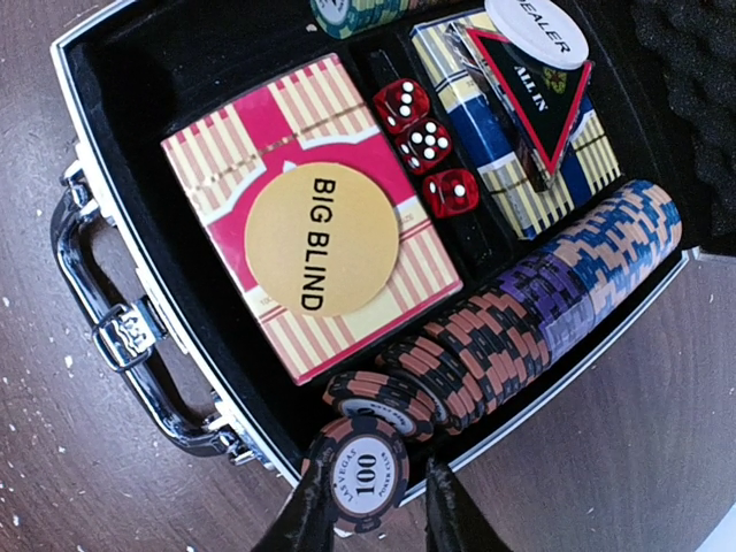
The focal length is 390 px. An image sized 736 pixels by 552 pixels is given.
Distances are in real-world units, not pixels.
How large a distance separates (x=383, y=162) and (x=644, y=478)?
27.8cm

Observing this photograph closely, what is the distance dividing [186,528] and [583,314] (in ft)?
0.62

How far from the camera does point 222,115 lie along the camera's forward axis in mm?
110

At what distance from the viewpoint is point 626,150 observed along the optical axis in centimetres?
14.5

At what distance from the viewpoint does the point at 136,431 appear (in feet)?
0.43

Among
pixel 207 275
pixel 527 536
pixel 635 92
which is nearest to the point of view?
pixel 207 275

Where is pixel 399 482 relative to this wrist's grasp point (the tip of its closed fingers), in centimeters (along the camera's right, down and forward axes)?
(0.7, 1.2, 2.0)

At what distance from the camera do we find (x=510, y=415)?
133mm

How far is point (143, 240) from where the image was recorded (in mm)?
98

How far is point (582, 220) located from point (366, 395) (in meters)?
0.11

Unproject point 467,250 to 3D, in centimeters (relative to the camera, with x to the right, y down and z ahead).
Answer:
(3.8, -0.9, 15.4)

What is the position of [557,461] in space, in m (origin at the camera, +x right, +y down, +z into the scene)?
(0.101, 0.103, 0.181)

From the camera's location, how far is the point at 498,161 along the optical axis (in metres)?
0.13

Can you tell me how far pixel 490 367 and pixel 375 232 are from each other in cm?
5.5

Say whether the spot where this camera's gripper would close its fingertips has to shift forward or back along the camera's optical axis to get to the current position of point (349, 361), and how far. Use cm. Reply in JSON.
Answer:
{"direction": "forward", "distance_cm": 3.4}

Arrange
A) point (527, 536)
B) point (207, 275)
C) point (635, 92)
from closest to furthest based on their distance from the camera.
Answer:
point (207, 275), point (635, 92), point (527, 536)

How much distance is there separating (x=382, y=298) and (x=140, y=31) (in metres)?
0.13

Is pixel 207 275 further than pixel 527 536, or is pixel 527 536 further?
pixel 527 536

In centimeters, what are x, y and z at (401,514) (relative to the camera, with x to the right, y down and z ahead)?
(1.3, 11.5, 16.1)

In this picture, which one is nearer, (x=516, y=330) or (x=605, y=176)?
(x=516, y=330)

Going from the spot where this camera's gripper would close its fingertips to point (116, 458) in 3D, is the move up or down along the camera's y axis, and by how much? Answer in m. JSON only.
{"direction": "down", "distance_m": 0.025}

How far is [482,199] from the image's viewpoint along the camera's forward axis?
0.14 meters

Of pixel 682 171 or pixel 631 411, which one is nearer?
pixel 682 171

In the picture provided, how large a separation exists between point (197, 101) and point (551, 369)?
0.16 meters

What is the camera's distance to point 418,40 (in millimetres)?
126

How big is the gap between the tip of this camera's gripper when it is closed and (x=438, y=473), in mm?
18

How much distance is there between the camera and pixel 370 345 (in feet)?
0.42
